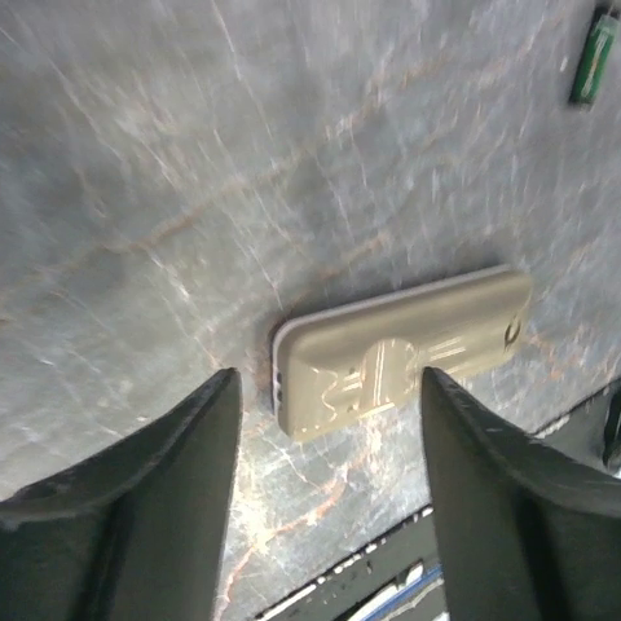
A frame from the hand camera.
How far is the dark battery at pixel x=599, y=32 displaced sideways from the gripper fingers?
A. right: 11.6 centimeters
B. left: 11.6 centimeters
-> A
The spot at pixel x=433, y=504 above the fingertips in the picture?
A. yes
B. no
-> B
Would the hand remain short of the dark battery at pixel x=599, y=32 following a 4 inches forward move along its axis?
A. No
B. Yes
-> B
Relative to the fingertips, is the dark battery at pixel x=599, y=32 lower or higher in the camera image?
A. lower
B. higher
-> B
